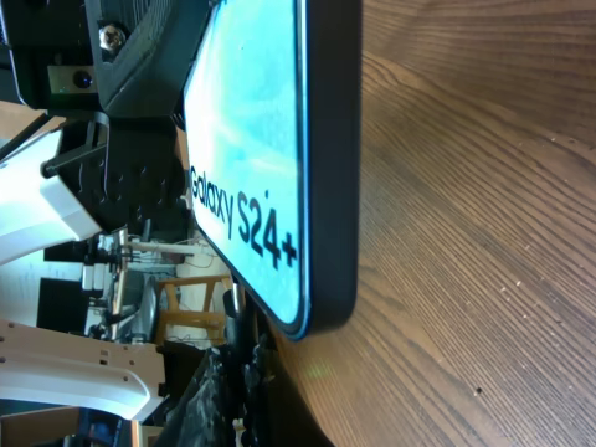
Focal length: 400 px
Input: What depth would a depth sensor at the camera report for the spot at pixel (523, 368), in millimeters? Format: JSON
Output: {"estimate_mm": 254}
Input: Tell me the distance between the spot at pixel (211, 46) and the spot at pixel (523, 368). [millimeters] Format: JSON
Output: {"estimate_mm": 262}
Input: How far away from the viewer does the spot at pixel (211, 46) sit, in millimeters? Format: JSON
Output: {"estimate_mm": 73}
Input: Find the distance between the spot at pixel (164, 265) and the camera. [millimeters] Format: JSON
Output: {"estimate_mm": 2739}
